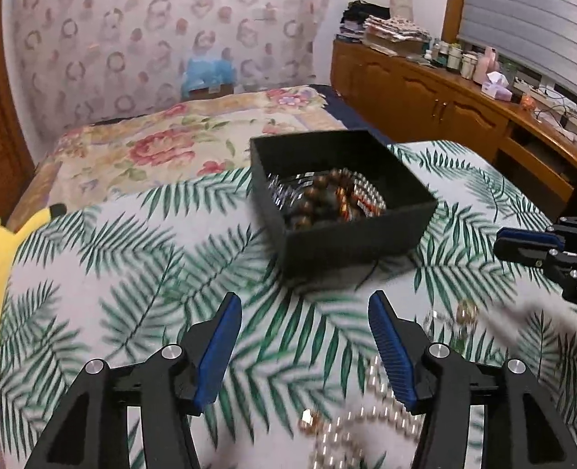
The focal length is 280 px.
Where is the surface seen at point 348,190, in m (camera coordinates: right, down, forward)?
(0.053, -0.039, 0.242)

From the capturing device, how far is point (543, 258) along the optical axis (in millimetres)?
129

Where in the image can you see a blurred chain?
(460,318)

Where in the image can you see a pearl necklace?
(352,444)

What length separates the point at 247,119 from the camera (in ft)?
3.551

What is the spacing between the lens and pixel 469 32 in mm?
1144

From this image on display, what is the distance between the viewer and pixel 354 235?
190mm

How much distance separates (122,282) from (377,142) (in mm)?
272

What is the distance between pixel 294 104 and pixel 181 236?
1.158 metres

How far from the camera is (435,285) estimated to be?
21.0 centimetres

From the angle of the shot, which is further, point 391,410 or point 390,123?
point 390,123

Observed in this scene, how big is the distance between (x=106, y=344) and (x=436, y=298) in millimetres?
261

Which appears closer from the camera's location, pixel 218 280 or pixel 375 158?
pixel 218 280

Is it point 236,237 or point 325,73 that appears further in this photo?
point 325,73

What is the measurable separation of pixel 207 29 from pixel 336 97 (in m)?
1.082

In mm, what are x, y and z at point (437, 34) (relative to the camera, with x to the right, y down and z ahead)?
(996, -1372, 1325)

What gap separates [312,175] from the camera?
0.948ft

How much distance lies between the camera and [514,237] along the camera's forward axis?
156 millimetres

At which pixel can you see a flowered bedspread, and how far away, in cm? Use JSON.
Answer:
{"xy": [180, 146], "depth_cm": 92.8}

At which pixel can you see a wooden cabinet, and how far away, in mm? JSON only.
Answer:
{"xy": [442, 101], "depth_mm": 1151}

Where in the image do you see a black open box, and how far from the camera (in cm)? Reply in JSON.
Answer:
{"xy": [354, 232], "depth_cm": 18.8}

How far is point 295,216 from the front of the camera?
0.235 meters
